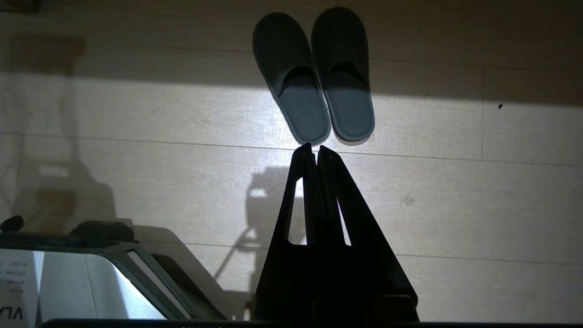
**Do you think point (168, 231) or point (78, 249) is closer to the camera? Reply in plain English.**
Looking at point (168, 231) and point (78, 249), the camera sits closer to point (78, 249).

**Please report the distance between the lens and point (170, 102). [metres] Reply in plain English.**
The distance from the camera to point (170, 102) is 0.595 m.

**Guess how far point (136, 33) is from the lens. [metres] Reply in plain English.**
Looking through the camera, point (136, 33) is about 0.601 m away.

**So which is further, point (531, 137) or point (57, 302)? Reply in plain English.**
Given point (531, 137) and point (57, 302), the farther one from the lens is point (531, 137).

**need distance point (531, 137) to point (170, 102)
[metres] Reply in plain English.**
distance from point (531, 137) to point (170, 102) is roughly 0.739 m

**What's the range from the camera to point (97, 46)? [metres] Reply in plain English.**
The camera's distance to point (97, 46) comes out to 0.598 m.

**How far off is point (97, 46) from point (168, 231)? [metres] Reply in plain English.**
Taking depth into account, point (168, 231) and point (97, 46) are 0.404 m apart.

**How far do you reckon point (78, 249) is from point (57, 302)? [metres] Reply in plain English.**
The distance separating point (78, 249) and point (57, 302) is roughly 0.062 m.

